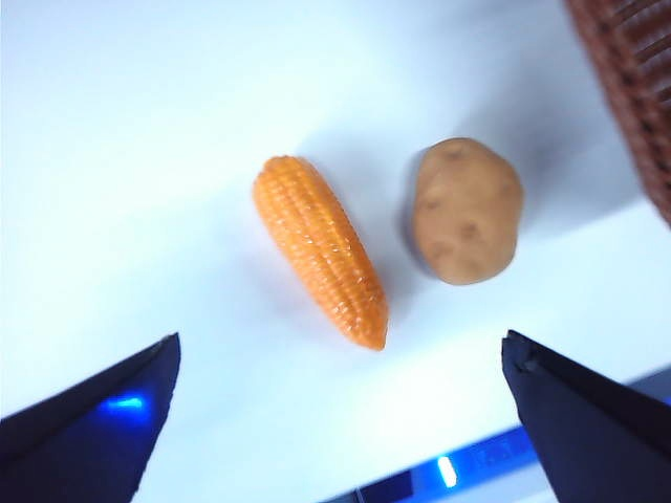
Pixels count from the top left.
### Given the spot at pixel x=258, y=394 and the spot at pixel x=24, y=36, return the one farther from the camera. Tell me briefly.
Farther: the spot at pixel x=24, y=36

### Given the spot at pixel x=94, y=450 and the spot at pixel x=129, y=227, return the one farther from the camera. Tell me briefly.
Farther: the spot at pixel x=129, y=227

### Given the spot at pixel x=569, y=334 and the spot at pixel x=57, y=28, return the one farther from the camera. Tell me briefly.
Farther: the spot at pixel x=57, y=28

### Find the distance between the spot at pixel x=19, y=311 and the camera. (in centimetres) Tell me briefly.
Maybe 33.9 cm.

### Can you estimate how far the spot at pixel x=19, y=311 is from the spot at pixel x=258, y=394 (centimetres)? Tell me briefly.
Around 18.1 cm, point to point.

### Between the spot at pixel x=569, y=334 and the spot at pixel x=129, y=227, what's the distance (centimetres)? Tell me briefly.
roughly 31.2 cm

